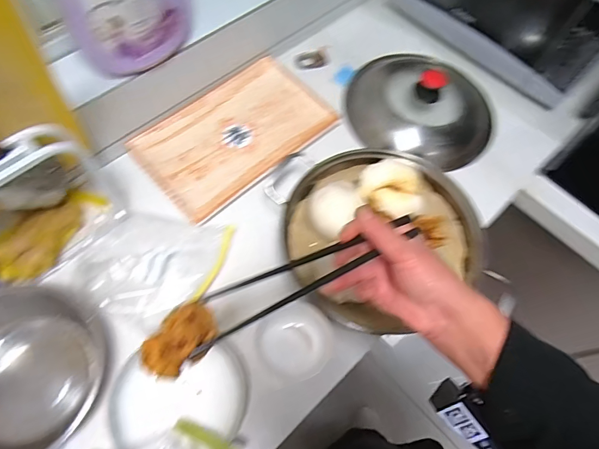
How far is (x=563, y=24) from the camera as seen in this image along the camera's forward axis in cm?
73.2

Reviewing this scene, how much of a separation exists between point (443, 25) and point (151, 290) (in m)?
0.818

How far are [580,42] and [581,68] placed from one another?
51mm

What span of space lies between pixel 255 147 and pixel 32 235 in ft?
1.308

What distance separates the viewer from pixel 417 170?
2.064 ft

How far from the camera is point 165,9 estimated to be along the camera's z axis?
23.02 inches

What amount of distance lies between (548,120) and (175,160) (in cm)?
74.7

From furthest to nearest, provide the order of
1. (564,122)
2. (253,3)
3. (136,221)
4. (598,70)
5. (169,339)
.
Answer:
(253,3) > (564,122) > (598,70) > (136,221) > (169,339)

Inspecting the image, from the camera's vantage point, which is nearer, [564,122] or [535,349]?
[535,349]

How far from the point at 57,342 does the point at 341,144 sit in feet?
1.889

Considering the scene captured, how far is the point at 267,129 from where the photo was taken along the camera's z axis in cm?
77.0

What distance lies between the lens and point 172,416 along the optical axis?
0.528m

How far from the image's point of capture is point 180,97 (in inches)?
30.96

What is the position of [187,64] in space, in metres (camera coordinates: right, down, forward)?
(-0.223, -0.320, 0.779)

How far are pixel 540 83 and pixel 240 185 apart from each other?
24.91 inches

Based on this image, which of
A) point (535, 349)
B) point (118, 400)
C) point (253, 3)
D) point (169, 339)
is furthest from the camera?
point (253, 3)

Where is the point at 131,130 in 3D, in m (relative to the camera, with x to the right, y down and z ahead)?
(-0.311, -0.174, 0.720)

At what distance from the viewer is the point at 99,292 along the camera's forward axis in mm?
592

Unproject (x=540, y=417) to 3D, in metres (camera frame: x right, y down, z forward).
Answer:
(0.182, 0.146, 0.306)

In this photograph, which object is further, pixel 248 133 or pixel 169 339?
pixel 248 133

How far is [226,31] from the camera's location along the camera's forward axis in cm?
81.2

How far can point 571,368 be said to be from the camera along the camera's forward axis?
315 mm

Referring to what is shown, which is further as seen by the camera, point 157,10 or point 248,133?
point 248,133
